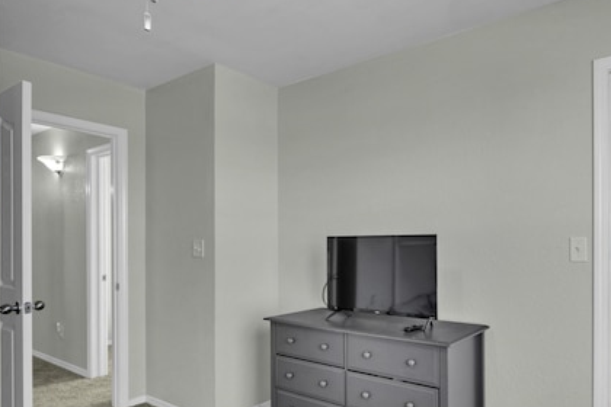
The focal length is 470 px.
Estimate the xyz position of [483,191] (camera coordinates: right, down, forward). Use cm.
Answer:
(98, -7, 256)

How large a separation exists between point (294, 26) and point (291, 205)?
4.22 ft

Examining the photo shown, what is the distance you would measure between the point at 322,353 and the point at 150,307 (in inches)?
65.9

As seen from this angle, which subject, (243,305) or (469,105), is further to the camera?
(243,305)

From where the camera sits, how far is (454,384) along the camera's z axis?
2171 millimetres

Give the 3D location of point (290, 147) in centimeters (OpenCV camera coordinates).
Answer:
(-11, -41, 360)

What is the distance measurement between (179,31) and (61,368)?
3560 millimetres

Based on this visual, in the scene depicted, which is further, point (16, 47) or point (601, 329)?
point (16, 47)

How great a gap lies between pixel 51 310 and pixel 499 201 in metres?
4.43

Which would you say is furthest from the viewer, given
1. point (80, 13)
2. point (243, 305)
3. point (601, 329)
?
point (243, 305)

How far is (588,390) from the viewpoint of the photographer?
6.98 feet

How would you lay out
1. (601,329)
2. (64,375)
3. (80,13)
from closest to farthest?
(601,329)
(80,13)
(64,375)

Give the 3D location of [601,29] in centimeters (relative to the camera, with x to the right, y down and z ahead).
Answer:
(141, -82, 225)

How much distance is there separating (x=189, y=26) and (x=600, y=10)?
2.10 m

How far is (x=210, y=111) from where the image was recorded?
3.30 m

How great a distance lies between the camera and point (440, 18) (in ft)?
8.44

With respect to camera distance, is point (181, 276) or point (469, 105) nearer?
point (469, 105)

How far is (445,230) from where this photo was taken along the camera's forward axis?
269cm

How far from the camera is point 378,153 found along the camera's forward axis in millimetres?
3055

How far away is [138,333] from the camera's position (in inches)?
144

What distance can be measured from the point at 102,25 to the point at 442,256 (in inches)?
90.7

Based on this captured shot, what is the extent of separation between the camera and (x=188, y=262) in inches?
133

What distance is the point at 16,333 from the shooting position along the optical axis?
7.85 ft
